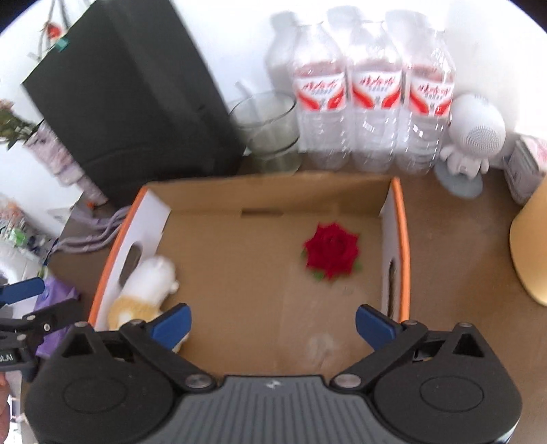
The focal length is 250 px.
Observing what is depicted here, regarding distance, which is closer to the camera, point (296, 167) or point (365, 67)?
point (365, 67)

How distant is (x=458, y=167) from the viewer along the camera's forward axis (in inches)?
10.42

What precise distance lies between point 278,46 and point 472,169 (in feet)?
0.969

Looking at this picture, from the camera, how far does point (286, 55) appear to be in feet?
0.770

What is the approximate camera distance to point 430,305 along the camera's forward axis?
22.9cm

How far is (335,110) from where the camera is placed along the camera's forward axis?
0.829 ft

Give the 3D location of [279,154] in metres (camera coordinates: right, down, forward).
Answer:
(0.005, -0.119, 0.317)

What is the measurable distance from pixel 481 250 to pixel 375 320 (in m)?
0.248

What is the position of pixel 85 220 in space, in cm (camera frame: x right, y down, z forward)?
(-41.6, -5.4, 44.3)

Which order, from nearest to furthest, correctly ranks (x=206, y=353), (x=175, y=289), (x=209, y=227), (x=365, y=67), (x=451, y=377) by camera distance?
(x=451, y=377) < (x=365, y=67) < (x=206, y=353) < (x=175, y=289) < (x=209, y=227)

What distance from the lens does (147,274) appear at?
0.899 ft

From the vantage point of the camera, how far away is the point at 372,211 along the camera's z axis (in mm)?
282

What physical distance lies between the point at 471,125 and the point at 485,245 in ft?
0.482

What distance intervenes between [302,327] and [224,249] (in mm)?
138

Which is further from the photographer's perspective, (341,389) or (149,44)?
(149,44)

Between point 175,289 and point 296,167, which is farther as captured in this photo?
point 296,167

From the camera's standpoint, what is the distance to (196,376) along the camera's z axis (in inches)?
2.25

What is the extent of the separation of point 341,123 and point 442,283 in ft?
0.716

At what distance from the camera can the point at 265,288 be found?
0.929ft

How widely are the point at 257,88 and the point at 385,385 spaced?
356 mm

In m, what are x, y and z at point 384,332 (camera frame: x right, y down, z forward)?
(0.046, 0.036, 0.095)

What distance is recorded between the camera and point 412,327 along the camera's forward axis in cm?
8.1

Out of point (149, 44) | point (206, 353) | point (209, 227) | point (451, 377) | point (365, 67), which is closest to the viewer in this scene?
point (451, 377)
